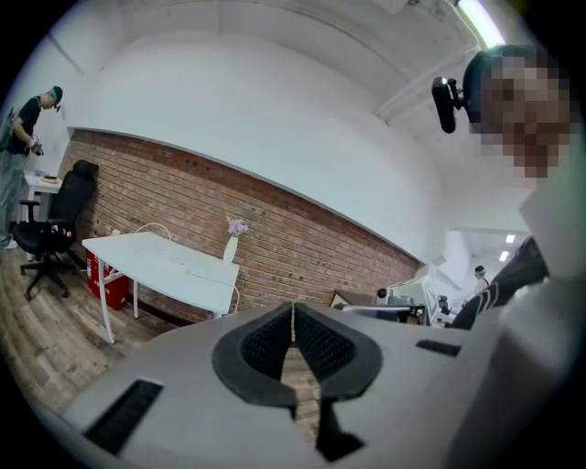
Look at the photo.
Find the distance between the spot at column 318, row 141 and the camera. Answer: 1025mm
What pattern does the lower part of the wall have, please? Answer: A brick pattern
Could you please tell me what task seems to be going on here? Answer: Operating or testing a gripper
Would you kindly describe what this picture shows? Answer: A fisheye view from a gripper shows a room with a white table, a vase of flowers, a black office chair and several people, some wearing head-mounted devices.
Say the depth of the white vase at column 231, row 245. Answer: 927mm
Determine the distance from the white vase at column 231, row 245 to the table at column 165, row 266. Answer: 452mm
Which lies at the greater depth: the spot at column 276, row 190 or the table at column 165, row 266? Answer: the spot at column 276, row 190
